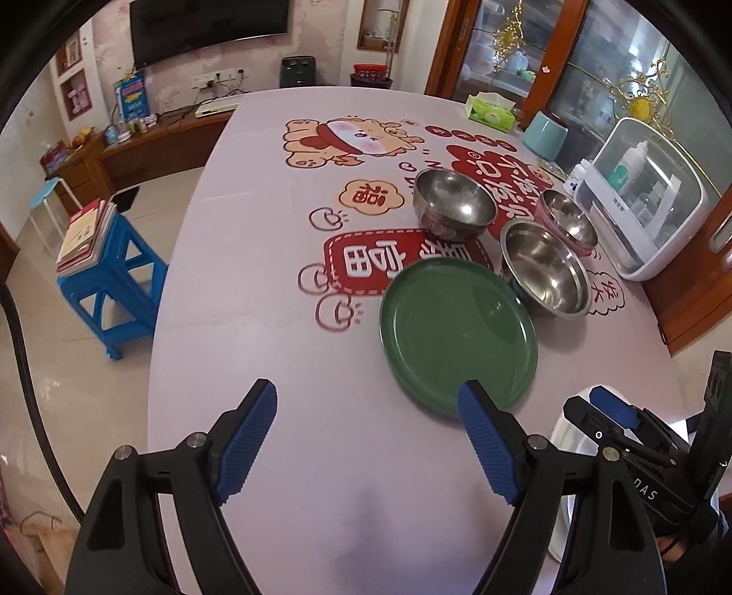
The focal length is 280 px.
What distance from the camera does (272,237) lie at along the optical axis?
315 millimetres

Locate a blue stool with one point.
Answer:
[115,279]

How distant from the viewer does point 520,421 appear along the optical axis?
242mm

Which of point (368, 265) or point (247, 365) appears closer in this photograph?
point (247, 365)

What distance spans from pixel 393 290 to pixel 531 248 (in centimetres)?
22.4

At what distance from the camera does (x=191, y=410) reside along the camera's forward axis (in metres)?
0.21

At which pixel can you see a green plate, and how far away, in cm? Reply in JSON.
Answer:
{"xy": [458, 330], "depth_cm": 27.6}

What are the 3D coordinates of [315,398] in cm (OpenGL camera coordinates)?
(-4.2, -7.6, -23.4)

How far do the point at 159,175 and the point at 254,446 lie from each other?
85.93 inches

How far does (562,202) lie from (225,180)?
541mm

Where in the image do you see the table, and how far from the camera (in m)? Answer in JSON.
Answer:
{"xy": [275, 366], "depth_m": 0.242}

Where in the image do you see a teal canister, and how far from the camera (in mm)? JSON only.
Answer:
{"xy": [545, 135], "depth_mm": 538}

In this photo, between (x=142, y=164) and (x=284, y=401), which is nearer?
(x=284, y=401)

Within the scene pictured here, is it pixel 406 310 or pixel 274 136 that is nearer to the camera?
pixel 406 310

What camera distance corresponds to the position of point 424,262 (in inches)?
11.68

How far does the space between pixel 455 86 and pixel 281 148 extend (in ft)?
4.21

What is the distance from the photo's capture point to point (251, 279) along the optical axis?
28.3cm

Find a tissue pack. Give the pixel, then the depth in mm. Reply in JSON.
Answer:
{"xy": [492, 110], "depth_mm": 587}

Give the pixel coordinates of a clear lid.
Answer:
[641, 202]

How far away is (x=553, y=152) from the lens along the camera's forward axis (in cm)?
56.7

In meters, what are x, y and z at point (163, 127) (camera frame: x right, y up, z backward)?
(-1.305, 1.194, -1.178)

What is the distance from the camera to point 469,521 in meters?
0.19

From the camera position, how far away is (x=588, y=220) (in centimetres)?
35.0
